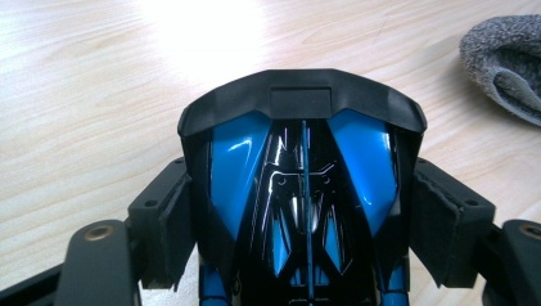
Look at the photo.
0.1 metres: is the spot at pixel <50, 116> farther than that from the camera?
yes
Estimate the camera's range to the spot at pixel <482, 221>. (Unit: metres) No need to be exact.
0.06 metres
Need to know how much deeper the spot at pixel <45, 54> is than the spot at pixel <342, 183>. (Unit: metres) No need to be exact.
0.13 metres
Which object lies further away from the lens, the spot at pixel <49, 265> or the spot at pixel <451, 154>?
the spot at pixel <451, 154>
If I drew a straight line from the spot at pixel <45, 54> to the spot at pixel <342, 183>, how long would it be (metres)? No need to be exact.
0.24 metres
Compute the depth of the spot at pixel <251, 286> in camera coordinates. (Unit: metres) No need to be exact.
0.08 metres
